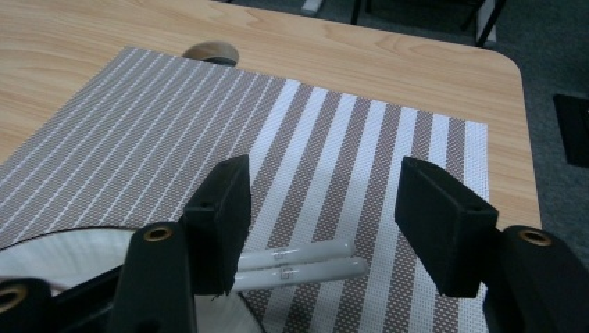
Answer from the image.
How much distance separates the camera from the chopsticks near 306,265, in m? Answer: It's about 0.122 m away.
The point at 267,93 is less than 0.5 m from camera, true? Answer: yes
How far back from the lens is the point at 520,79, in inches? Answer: I'd estimate 9.4 in.
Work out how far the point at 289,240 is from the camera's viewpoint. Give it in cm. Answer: It's about 16.7 cm away.
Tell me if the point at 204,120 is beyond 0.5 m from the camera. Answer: no
